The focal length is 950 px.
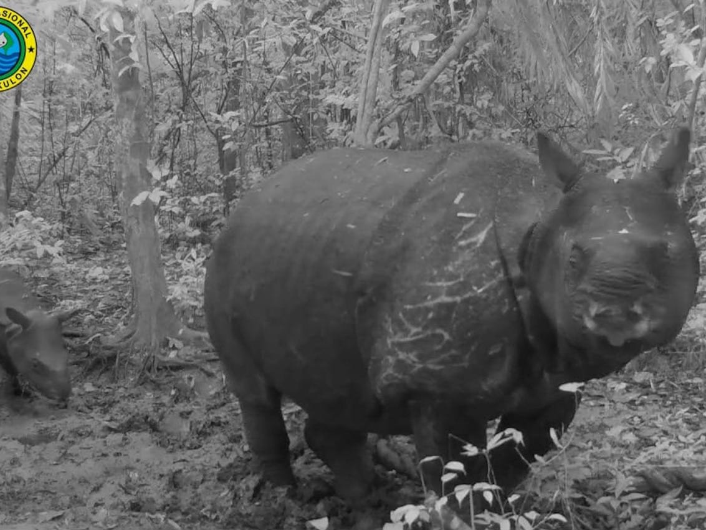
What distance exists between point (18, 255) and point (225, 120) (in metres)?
3.03

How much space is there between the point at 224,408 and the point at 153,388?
92 cm

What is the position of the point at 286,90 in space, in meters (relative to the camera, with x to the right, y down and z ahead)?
(-0.78, -2.03, 11.07)

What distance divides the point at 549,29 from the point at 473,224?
3.14m

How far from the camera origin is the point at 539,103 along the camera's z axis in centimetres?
907

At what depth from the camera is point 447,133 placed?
8876 millimetres

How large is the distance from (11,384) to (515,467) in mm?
5642

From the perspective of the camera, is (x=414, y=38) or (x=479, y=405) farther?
(x=414, y=38)

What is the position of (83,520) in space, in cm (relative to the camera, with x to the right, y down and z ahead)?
(-155, 147, 543)

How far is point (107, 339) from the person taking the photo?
9022 millimetres

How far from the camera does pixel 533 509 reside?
4692mm

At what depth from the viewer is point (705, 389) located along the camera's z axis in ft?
22.4

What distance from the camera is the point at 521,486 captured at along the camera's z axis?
5.00m

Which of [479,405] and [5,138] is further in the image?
[5,138]

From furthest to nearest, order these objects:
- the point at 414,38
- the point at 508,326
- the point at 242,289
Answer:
the point at 414,38 → the point at 242,289 → the point at 508,326

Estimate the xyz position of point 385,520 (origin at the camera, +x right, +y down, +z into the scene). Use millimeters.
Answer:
(177, 1400, 5203)

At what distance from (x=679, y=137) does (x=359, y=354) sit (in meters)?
1.76

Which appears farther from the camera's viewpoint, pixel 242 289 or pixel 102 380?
pixel 102 380

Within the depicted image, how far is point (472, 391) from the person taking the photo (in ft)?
13.0

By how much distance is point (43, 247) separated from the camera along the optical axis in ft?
31.5

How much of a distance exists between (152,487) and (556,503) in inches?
104

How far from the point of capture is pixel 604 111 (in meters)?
7.38

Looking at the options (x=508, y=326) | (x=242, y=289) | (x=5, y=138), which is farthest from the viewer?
(x=5, y=138)
